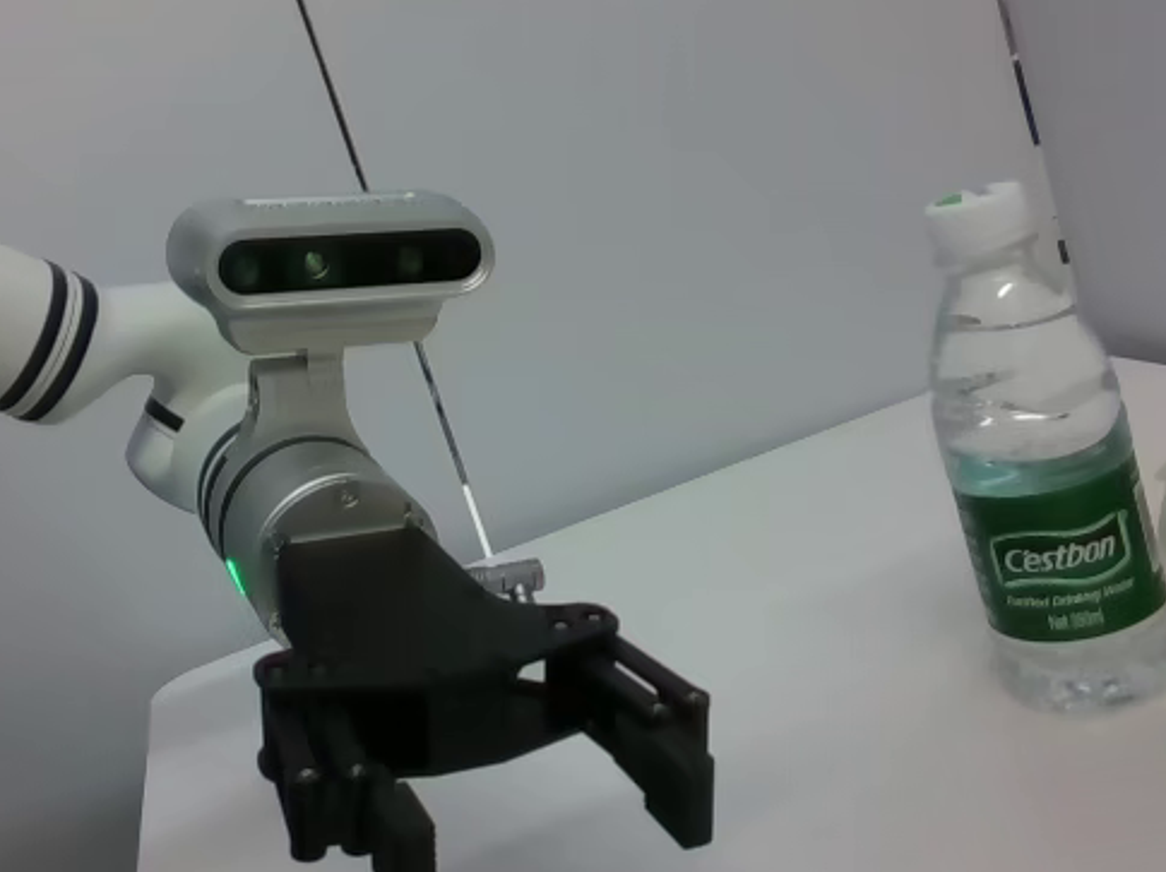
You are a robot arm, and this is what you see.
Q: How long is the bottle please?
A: 18.0 cm
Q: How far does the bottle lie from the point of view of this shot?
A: 47.3 cm
